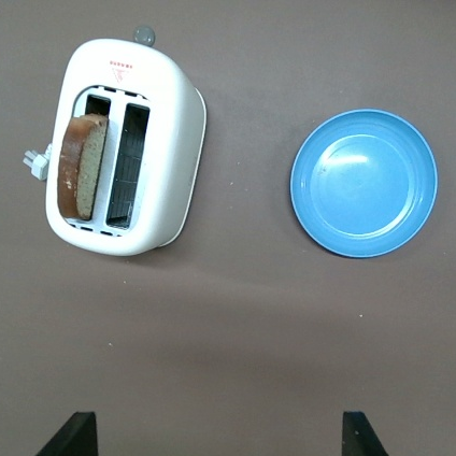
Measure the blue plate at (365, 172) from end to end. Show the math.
Real span ≈ 19.7 cm
Edge pixels: (364, 110), (364, 257)
Apparent span = 257 - 110 = 147 px
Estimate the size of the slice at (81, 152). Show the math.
Real span ≈ 10.2 cm
Edge pixels: (70, 217), (88, 114)
Apparent span = √((88 - 70)² + (217 - 114)²) = 105 px
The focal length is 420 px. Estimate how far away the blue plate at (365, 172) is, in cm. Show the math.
Depth = focal length × real span / apparent span = 420 × 19.7 / 147 = 56.3 cm
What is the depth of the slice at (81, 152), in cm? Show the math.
Depth = focal length × real span / apparent span = 420 × 10.2 / 105 = 40.8 cm
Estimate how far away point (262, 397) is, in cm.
64.0
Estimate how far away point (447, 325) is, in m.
0.612
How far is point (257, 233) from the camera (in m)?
0.600
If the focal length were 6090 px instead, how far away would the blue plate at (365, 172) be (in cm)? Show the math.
Depth = focal length × real span / apparent span = 6090 × 19.7 / 147 = 816.1 cm
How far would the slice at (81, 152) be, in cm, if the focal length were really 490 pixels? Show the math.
Depth = focal length × real span / apparent span = 490 × 10.2 / 105 = 47.6 cm
